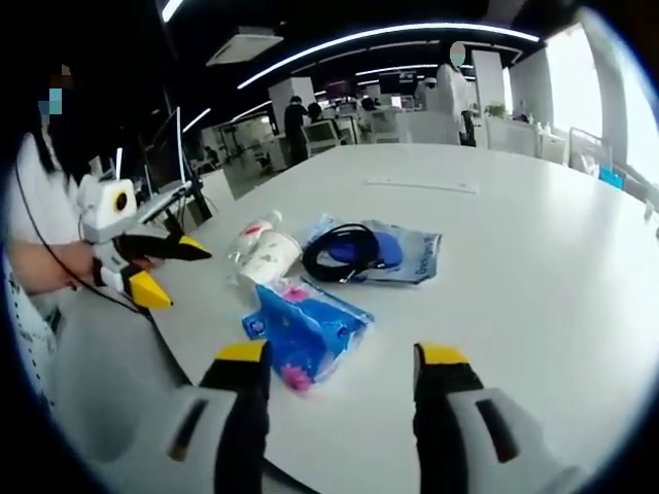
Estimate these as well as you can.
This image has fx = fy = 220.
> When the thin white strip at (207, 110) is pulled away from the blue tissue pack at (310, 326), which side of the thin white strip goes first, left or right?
left
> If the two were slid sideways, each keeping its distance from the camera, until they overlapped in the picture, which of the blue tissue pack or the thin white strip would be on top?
the blue tissue pack
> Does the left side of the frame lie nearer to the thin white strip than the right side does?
yes
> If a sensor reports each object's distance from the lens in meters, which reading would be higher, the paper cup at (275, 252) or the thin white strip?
the thin white strip
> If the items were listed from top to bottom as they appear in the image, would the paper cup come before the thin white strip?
no
